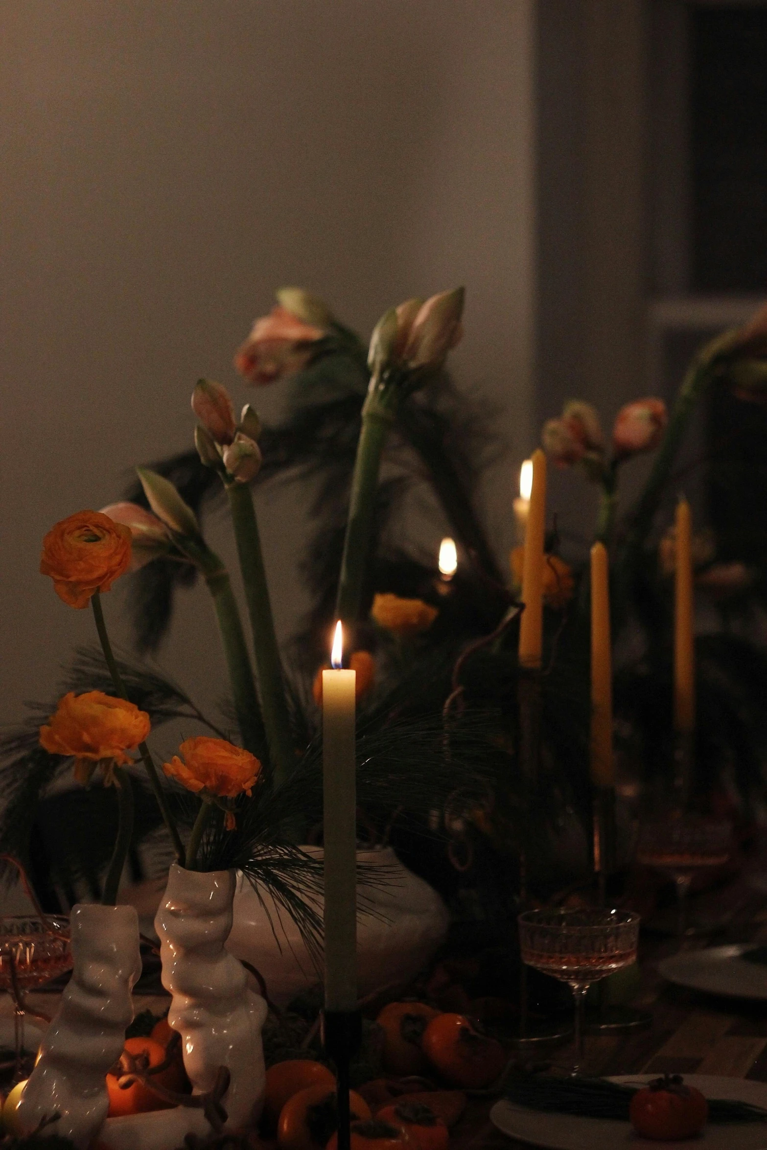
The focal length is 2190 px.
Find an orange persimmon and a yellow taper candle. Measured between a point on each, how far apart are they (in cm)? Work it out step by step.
Orange persimmon: pixel (462, 1052), depth ≈ 167.7 cm
Yellow taper candle: pixel (339, 828), depth ≈ 145.5 cm
Offset in the image plane ≈ 21.6 cm
Depth offset = 167.7 − 145.5 = 22.2 cm
Straight-line distance = √(offset in the image plane² + depth offset²) = √(21.6² + 22.2²) = 31.0 cm
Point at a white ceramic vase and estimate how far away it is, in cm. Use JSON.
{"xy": [379, 927], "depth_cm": 176.5}
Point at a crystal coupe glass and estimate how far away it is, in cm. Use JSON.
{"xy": [578, 950], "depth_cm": 169.8}
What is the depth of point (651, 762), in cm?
251.5
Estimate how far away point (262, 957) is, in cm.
175.4
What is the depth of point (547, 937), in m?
1.71
